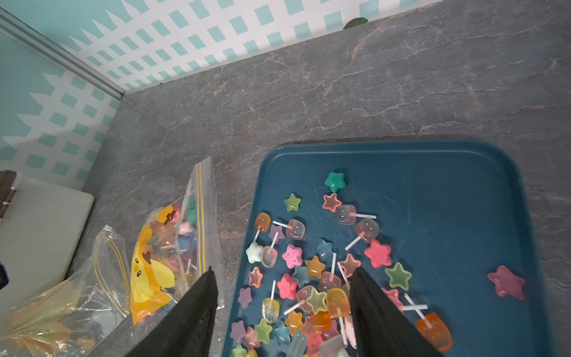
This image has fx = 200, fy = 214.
the blue tray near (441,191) lateral side vs the fingertips - right
the blue tray approach-axis distance ahead of gripper - 11.5 cm
